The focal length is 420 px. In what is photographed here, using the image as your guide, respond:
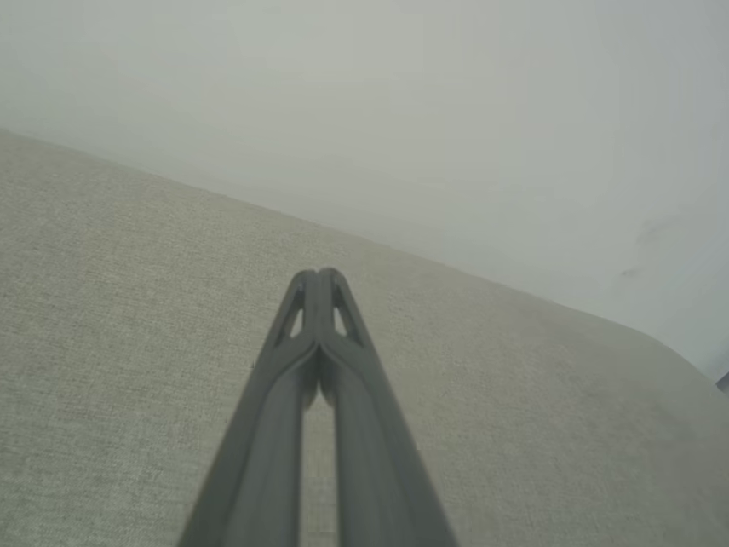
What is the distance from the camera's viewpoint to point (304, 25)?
0.527 m

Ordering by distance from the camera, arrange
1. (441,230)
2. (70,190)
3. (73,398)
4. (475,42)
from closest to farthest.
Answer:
(73,398) → (70,190) → (475,42) → (441,230)

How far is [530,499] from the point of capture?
273mm

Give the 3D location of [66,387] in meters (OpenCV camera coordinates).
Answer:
(-0.147, 0.057, 0.198)

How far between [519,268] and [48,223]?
2.429 feet

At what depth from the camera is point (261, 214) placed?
44.1cm

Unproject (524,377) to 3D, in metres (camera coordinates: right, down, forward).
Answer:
(0.139, 0.090, 0.378)

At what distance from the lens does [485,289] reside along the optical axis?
1.684 feet

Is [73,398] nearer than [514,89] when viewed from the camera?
Yes

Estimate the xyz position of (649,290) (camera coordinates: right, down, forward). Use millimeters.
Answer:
(592, 33, 900)

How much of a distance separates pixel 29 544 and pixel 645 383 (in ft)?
1.807

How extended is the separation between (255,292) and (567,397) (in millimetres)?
284

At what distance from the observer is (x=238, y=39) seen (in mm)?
523

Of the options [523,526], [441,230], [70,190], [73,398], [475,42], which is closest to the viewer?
[73,398]

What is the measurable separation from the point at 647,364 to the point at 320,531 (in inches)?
19.56

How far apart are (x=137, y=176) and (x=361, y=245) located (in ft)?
0.807

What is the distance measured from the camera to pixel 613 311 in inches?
36.05

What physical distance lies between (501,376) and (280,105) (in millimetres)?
453

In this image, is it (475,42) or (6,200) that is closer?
(6,200)

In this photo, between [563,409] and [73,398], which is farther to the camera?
[563,409]

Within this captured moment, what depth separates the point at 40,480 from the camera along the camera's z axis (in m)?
0.165

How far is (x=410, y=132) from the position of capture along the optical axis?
0.629 metres

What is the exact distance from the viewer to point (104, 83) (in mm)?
526
